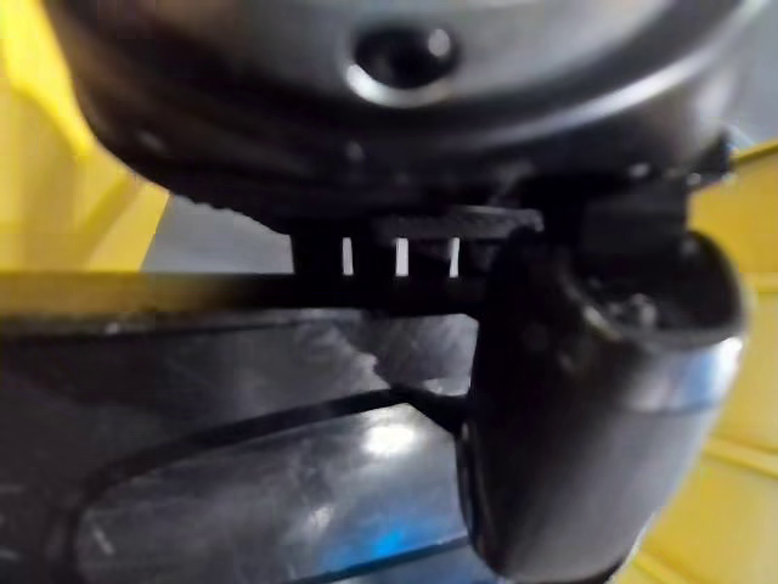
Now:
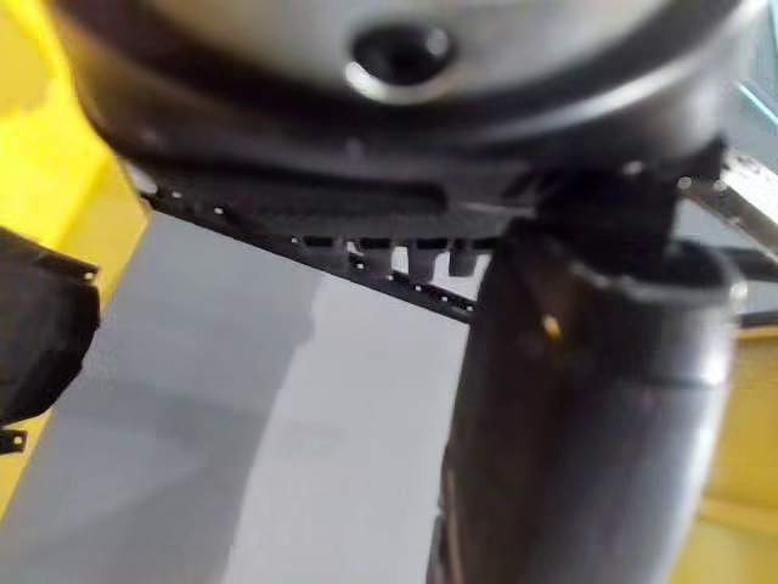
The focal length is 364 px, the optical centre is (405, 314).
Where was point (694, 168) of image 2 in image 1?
on the gripper
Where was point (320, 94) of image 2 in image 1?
on the gripper
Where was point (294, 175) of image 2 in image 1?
on the gripper
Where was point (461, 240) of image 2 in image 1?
on the gripper
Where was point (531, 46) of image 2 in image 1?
moved
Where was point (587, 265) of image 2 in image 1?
on the gripper
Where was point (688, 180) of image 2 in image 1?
on the gripper
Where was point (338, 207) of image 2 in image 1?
on the gripper
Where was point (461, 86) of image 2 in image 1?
moved
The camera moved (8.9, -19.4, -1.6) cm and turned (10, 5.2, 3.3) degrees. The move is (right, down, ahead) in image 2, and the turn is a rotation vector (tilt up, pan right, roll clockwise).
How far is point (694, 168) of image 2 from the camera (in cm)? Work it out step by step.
Match in image 1: it moves with the camera, so can't triangulate
Estimated depth ≈ 5.0 cm
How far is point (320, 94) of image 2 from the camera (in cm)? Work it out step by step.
Match in image 1: it moves with the camera, so can't triangulate
Estimated depth ≈ 4.4 cm
